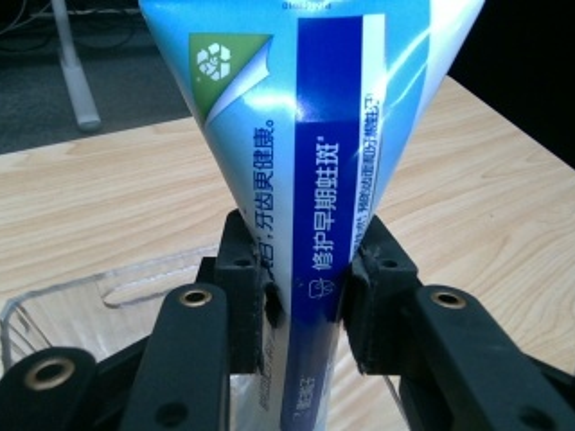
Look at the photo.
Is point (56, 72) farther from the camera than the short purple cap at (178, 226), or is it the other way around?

No short purple cap visible

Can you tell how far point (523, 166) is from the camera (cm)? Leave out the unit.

42.3

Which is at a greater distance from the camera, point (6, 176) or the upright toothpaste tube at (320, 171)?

point (6, 176)

